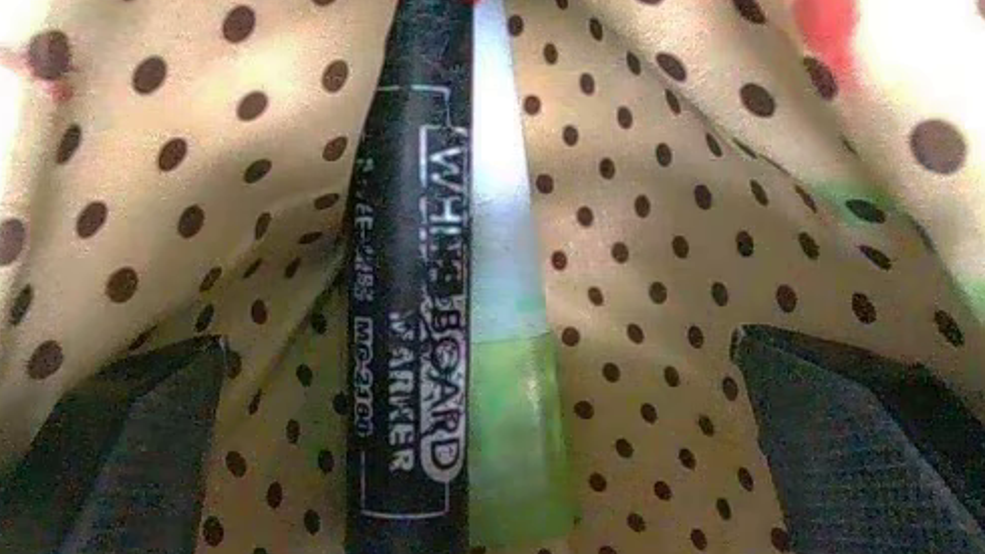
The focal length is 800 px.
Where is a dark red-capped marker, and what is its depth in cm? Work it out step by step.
Pixel: (411, 184)
Opposite edges: (349, 254), (468, 256)
Span in pixels = √((468 − 349)² + (256 − 254)²) = 119 px
Real span ≈ 1.8 cm
Depth = focal length × real span ÷ span in pixels = 800 × 1.8 ÷ 119 = 12.1 cm
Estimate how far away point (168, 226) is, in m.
0.083
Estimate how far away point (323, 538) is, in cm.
12.9
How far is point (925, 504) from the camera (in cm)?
6.6
